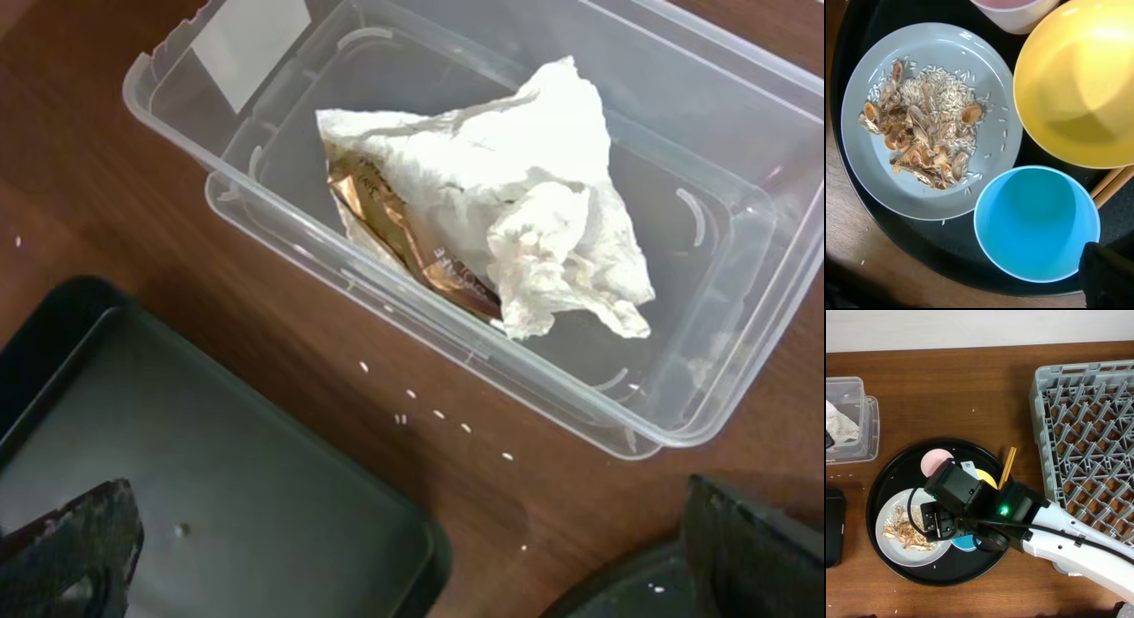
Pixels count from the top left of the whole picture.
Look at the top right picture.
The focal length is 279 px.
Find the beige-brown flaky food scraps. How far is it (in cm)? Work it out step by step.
Position in the image: (918, 137)
Edge pixels: (901, 170), (944, 70)
Size in pixels = sqrt((944 - 901)**2 + (170 - 70)**2) = 109 px
True size ~ 10.7 cm
Distance from the camera = focal length * true size / size in pixels = 279 * 10.7 / 109 = 27.4 cm
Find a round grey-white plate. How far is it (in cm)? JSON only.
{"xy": [857, 141], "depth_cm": 30.1}
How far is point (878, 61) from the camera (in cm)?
28.6
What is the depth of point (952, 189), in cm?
27.9
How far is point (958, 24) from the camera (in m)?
0.267
